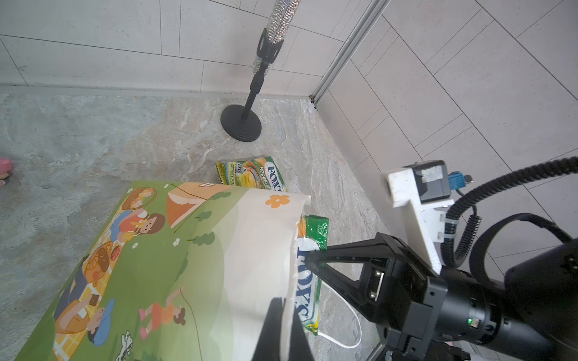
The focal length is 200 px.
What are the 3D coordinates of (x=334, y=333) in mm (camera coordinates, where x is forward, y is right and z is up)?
(415, 109, -280)

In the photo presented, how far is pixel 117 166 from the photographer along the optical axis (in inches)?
14.53

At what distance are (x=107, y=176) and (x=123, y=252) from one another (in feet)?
0.75

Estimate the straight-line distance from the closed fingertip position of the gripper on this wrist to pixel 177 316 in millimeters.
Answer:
95

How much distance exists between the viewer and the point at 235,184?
0.45 m

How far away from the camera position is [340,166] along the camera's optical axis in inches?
26.08

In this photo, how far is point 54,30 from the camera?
34.0 cm

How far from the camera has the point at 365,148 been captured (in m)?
0.72

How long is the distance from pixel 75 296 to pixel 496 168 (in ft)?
2.61

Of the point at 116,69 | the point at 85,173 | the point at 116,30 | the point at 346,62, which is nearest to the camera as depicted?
the point at 85,173

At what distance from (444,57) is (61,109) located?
84.8 centimetres

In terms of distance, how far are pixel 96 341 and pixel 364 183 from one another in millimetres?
759

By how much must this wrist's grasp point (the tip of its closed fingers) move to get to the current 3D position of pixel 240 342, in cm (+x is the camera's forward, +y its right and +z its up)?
(3.0, -2.5, -3.9)

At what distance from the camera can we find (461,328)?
0.16 metres

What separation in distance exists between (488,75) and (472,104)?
0.195ft

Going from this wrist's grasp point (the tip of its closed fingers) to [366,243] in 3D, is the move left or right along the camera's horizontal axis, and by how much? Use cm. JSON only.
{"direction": "right", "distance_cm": 8.6}

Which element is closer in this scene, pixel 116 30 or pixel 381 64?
pixel 116 30

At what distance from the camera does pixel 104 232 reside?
23.6 centimetres

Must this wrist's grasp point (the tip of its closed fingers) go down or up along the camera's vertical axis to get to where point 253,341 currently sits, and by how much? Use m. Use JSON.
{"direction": "down", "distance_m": 0.038}

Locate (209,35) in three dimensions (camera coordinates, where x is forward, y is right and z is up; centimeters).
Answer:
(45.6, -16.2, 32.5)

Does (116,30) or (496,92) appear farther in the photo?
(496,92)

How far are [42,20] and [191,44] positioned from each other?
229 millimetres

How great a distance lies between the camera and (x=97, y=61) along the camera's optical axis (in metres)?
0.40

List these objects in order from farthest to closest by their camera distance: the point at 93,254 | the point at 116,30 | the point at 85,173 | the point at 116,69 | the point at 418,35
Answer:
the point at 418,35, the point at 116,69, the point at 116,30, the point at 85,173, the point at 93,254

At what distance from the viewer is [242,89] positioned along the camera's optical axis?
619 millimetres

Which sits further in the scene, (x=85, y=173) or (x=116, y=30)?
(x=116, y=30)

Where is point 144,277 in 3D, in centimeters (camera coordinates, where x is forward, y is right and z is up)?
(17.5, -11.9, -7.3)
